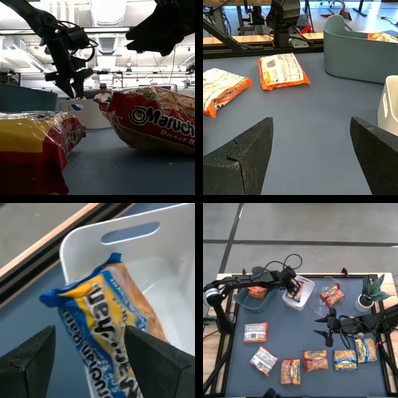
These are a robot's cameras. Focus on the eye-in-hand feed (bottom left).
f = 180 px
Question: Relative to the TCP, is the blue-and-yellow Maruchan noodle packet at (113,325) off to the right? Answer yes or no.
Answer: Yes.

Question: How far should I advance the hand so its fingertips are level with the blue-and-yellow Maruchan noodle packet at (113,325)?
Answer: 0.7 centimeters.

